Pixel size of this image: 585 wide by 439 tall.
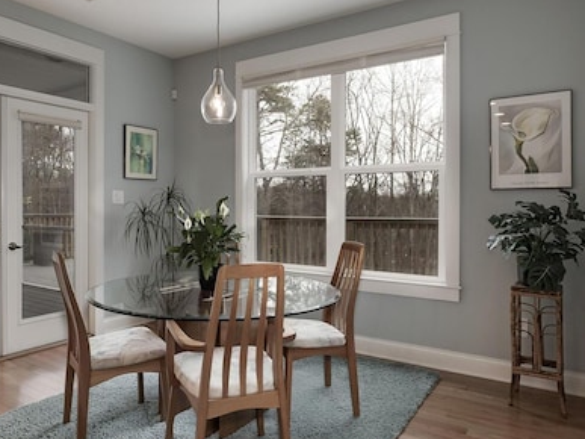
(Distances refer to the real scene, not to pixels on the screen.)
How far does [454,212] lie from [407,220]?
398 mm

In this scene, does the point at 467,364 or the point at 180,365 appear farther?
the point at 467,364

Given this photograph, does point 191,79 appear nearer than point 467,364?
No

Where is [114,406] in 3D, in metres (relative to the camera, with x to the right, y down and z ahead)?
(-1.06, 1.10, 2.75)

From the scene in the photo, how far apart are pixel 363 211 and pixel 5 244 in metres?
2.88

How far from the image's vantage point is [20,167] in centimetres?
360

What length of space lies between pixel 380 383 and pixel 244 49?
3.16 meters

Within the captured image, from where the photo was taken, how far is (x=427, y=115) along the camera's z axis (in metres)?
3.73

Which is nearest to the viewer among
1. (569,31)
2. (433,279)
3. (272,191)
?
(569,31)

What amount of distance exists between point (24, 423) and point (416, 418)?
2.17 metres

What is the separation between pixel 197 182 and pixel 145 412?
2.64 m

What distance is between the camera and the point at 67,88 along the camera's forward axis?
393 cm

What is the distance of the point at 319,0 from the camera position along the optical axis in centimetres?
364

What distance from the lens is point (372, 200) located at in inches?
156

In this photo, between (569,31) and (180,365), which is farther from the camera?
(569,31)

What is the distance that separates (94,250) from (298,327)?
90.9 inches

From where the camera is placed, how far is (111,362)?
2.22 m

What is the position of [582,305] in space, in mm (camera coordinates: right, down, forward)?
(1784, 524, 3163)

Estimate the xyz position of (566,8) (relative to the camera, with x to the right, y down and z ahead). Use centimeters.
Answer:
(172, -135, 315)

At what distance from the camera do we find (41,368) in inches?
132

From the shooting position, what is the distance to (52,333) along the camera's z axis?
3896mm

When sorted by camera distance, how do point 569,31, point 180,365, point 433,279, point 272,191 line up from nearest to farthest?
point 180,365, point 569,31, point 433,279, point 272,191

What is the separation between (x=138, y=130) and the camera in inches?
179
